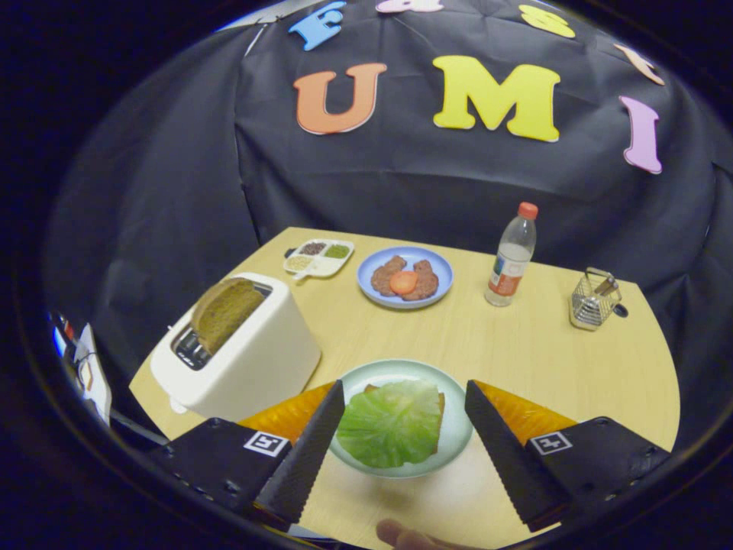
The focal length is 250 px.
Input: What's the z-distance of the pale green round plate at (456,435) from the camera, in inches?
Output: 9.1 in
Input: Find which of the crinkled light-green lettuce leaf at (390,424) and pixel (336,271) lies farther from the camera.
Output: pixel (336,271)
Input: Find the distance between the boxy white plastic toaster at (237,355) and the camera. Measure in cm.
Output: 21.0 cm
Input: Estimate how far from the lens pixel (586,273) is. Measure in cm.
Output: 33.2 cm
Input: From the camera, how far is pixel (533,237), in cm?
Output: 33.0 cm
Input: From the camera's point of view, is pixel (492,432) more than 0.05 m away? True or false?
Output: true
